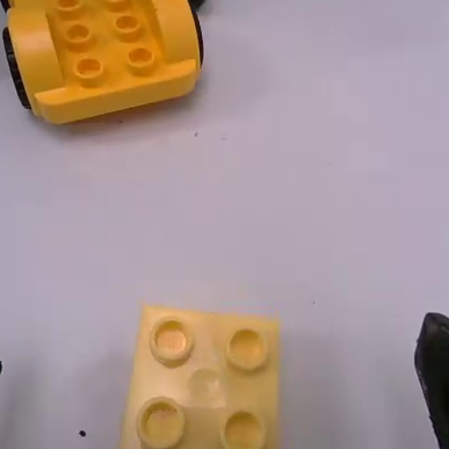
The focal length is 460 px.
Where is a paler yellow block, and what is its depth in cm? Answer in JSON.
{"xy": [204, 382], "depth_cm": 9.6}
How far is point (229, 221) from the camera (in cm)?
14.0
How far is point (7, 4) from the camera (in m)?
0.165
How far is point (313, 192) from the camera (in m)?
0.147
